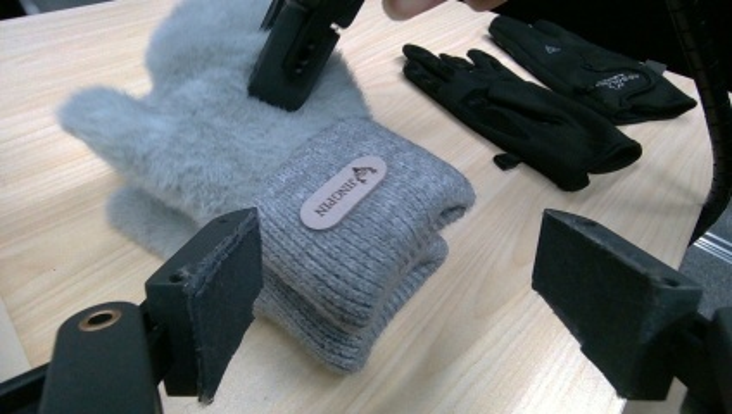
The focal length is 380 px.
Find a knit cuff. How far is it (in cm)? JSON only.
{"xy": [346, 195], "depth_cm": 13.0}
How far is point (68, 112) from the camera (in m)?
0.162
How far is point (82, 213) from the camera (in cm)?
21.4
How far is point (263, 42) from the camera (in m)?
0.156
